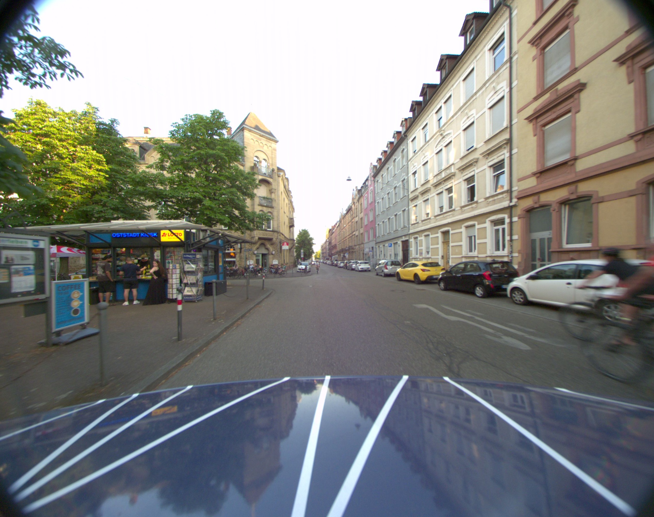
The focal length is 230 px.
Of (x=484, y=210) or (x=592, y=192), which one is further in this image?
(x=484, y=210)

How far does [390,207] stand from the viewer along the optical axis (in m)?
31.7

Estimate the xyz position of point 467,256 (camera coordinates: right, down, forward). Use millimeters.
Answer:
(9774, -312, 16101)

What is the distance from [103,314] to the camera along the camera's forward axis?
23.5 feet

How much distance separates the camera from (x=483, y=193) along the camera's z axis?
14.5 m

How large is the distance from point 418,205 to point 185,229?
70.5 ft

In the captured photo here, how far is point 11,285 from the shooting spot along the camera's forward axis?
11.9 ft

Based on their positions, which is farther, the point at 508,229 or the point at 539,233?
the point at 508,229

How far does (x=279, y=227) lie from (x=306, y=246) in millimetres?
38063

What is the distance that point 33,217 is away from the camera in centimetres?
1132

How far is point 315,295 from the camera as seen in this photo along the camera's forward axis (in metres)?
11.1

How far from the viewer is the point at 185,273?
26.6ft

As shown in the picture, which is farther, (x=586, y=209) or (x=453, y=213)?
(x=453, y=213)

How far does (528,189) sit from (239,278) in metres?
22.2

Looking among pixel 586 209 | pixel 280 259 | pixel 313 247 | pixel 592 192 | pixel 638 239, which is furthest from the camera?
pixel 313 247

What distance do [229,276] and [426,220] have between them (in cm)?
1952

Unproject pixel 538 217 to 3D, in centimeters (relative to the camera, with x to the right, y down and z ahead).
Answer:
(1037, -216, 1131)

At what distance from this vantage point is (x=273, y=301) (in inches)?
389

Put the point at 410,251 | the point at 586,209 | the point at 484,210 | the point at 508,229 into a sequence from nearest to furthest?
the point at 586,209, the point at 508,229, the point at 484,210, the point at 410,251

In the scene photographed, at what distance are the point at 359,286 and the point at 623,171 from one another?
1144 centimetres

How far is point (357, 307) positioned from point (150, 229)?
7595 millimetres

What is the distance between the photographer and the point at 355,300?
928 centimetres

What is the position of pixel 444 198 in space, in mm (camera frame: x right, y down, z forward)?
(9462, -5058, 18702)
